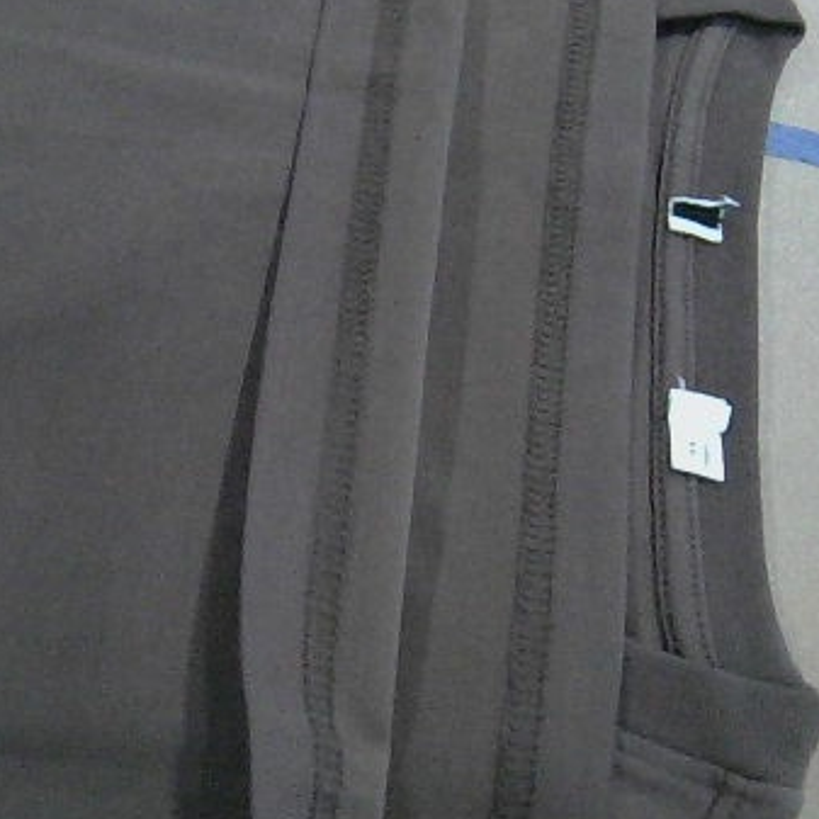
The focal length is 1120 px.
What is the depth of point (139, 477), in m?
0.219
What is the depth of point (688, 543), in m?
0.226
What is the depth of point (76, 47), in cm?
25.5
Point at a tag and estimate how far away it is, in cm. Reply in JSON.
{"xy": [701, 416], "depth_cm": 23.7}
